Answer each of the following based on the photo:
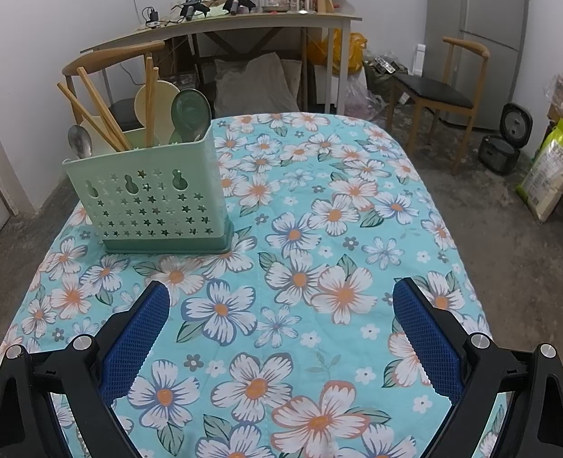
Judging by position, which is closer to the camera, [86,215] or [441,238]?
[441,238]

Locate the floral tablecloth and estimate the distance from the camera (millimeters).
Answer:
[320, 226], 338 millimeters

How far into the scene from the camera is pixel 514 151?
121.1 centimetres

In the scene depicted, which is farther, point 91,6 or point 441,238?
point 91,6

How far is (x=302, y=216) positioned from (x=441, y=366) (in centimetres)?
29.3

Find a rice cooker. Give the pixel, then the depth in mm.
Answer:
(506, 140), 1267 mm

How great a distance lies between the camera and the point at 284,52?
161.2 centimetres

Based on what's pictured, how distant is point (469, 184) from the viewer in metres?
1.228

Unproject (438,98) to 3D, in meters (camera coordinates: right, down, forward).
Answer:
(0.710, -0.569, 1.006)

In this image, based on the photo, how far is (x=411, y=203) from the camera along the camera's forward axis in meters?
0.361

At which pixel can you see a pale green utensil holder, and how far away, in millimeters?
(152, 199), 278 millimeters

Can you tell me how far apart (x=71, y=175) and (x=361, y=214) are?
1.174ft

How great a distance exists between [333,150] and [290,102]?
4.011ft

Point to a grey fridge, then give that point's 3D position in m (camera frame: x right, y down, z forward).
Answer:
(478, 14), at (1.303, -1.365, 1.048)

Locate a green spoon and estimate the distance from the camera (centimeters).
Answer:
(190, 111), 25.6 centimeters

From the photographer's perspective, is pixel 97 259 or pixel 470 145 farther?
pixel 470 145

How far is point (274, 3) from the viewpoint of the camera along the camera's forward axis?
1.214 meters

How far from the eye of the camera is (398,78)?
3.932 ft

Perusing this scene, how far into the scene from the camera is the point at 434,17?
1.444 m

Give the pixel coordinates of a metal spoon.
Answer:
(80, 142)

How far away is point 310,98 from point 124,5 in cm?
184.1

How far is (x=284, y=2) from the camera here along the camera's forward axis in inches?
48.18

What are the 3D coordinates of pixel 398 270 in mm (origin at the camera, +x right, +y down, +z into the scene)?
(129, 47, 287)
